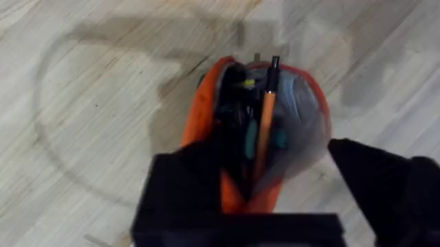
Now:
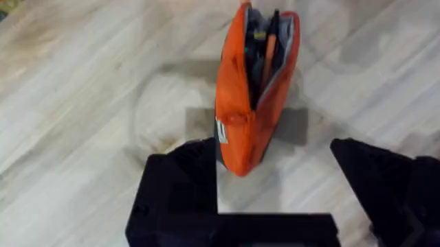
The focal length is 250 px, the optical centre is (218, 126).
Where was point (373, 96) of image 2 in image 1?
[377, 140]
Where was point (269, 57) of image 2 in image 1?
[265, 124]
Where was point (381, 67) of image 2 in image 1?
[385, 106]
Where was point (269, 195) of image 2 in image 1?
out of view
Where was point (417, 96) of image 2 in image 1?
[420, 135]
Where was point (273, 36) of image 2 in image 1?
[270, 93]
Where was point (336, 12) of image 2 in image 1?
[336, 43]
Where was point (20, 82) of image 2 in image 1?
out of view
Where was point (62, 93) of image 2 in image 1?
out of view
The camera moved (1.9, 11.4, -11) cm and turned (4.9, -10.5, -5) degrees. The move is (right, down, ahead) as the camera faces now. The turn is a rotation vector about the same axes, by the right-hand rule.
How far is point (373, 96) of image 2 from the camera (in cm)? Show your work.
In image 1: (377, 140)
Lens distortion: small
With the camera's turn undone = (377, 140) rotated by (-4.9, 10.5, 5) degrees = (450, 184)
Disparity in y = 184 - 96 = 88 px
Pixels from centre = 184 - 126 = 58 px
Depth = (focal length * move down - pixels from centre * move ahead) / disparity = (250 * 11.4 - 58 * (-11)) / 88 = (2850 - (-638)) / 88 = 3488 / 88 = 39.6 cm
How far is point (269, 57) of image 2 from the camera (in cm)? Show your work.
In image 1: (265, 124)
Lens distortion: small
With the camera's turn undone = (265, 124) rotated by (-4.9, 10.5, 5) degrees = (314, 152)
Disparity in y = 152 - 57 = 95 px
Pixels from centre = 152 - 126 = 26 px
Depth = (focal length * move down - pixels from centre * move ahead) / disparity = (250 * 11.4 - 26 * (-11)) / 95 = (2850 - (-286)) / 95 = 3136 / 95 = 33.0 cm
